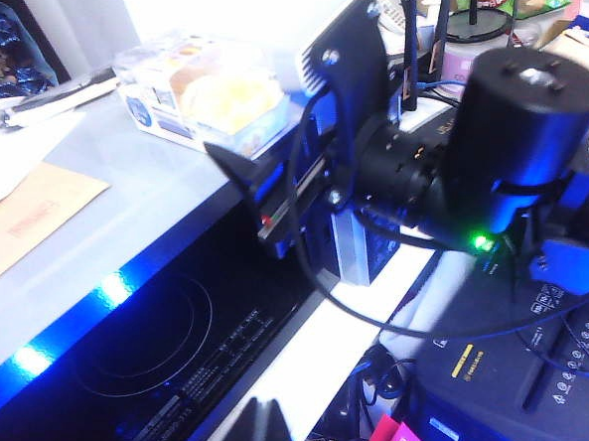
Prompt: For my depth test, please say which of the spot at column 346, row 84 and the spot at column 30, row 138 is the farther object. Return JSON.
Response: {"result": "spot at column 30, row 138"}

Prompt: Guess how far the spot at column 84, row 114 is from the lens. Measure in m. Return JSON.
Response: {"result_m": 0.436}

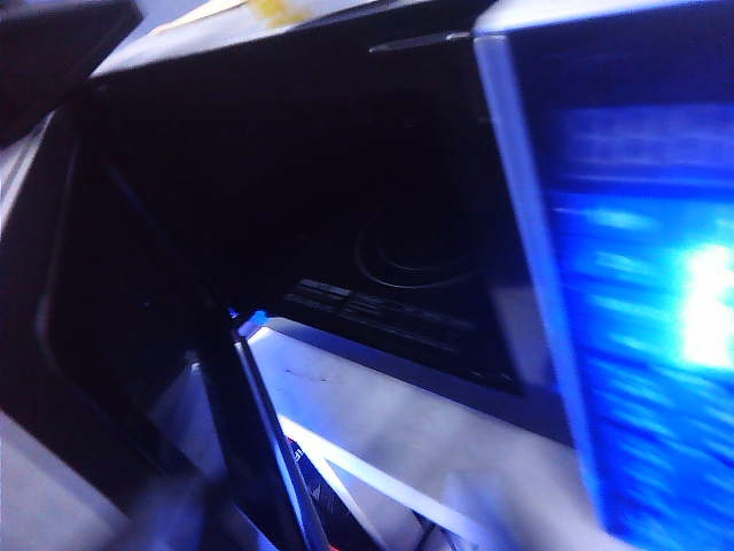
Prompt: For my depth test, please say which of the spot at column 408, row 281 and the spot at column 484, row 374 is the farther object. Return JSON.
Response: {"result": "spot at column 408, row 281"}

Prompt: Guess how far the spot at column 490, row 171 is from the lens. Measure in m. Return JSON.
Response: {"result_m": 0.198}

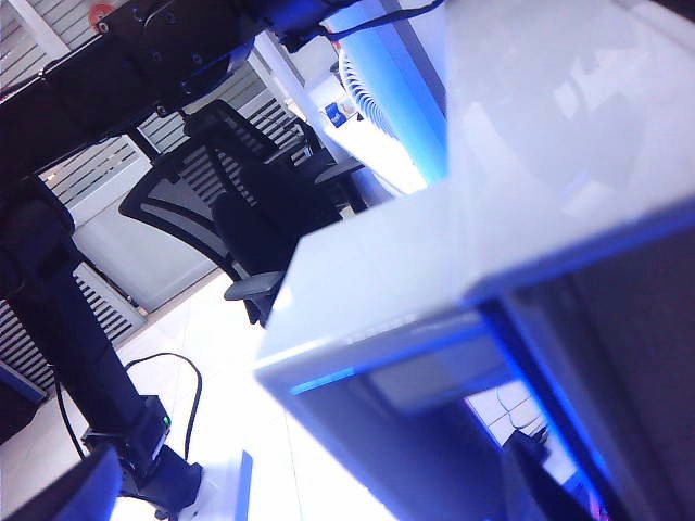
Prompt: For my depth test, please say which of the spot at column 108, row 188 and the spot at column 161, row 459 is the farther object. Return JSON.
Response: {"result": "spot at column 108, row 188"}

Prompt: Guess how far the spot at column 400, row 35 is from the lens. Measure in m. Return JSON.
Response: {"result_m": 0.464}

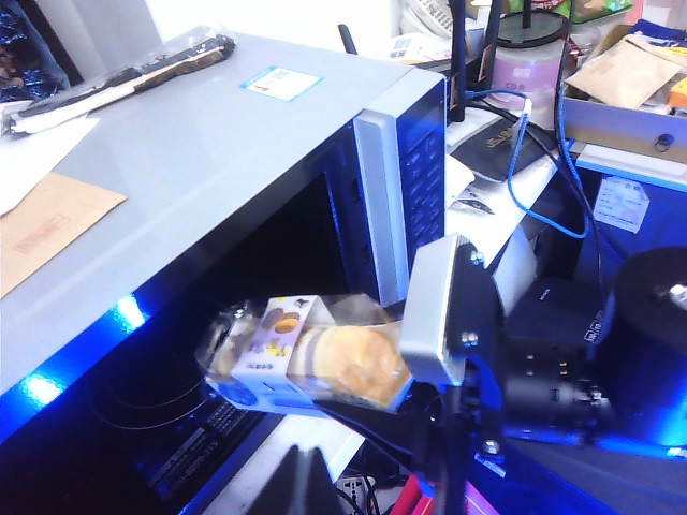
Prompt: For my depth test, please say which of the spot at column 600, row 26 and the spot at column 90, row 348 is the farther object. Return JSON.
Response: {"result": "spot at column 600, row 26"}

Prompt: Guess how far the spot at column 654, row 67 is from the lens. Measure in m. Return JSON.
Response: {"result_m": 0.705}

